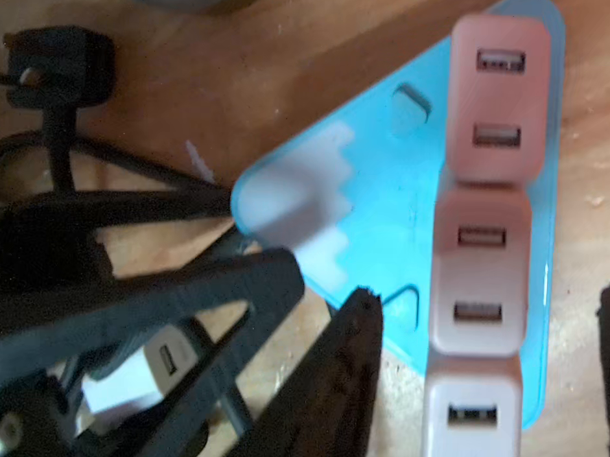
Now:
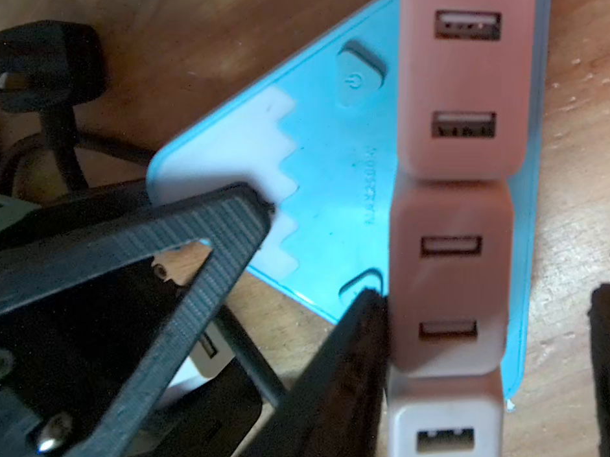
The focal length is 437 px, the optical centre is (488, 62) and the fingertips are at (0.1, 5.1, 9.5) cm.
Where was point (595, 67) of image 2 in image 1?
[567, 123]
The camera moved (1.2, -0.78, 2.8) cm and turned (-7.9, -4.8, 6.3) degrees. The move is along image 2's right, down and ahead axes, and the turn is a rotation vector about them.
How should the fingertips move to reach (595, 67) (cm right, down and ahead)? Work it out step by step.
In image 1: (567, 123)
Lens distortion: small, but non-square pixels can throw off triangulation
Depth by eye ≈ 15.5 cm
Right of the camera = (x - centre x) * depth / focal length = (595 - 488) * 15.5 / 437 = 3.8 cm
Down from the camera = (y - centre y) * depth / focal length = (67 - 62) * 15.5 / 437 = 0.2 cm
Offset = (right, down, depth) - fingertips = (3.8, 0.2, 15.5) - (0.1, 5.1, 9.5) = (3.7, -4.9, 6.0) cm
Between the fingers? no
